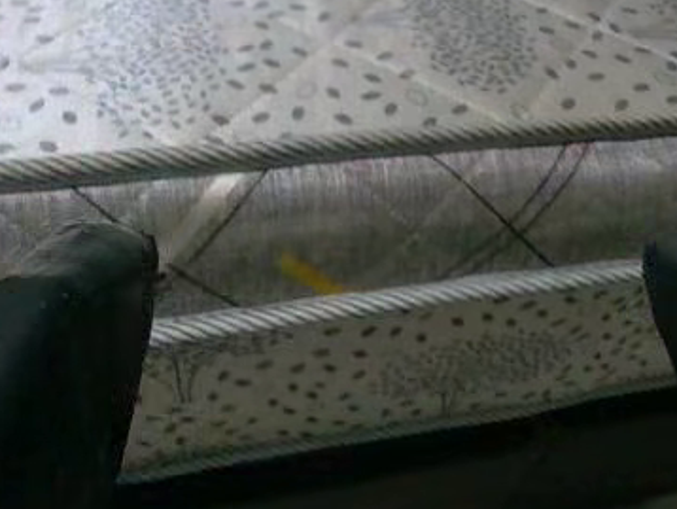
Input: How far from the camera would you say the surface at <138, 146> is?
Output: Estimated at 30.7 cm.
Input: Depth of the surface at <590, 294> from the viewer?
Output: Around 36.5 cm.
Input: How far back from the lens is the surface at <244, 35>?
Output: The camera is 35.9 cm from the surface at <244, 35>.
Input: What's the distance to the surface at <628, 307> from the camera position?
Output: 38.4 cm or so.
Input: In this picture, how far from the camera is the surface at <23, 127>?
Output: Close to 30.9 cm.
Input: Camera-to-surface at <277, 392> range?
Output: Depth: 37.8 cm.
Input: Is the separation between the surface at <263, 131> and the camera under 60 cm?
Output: Yes
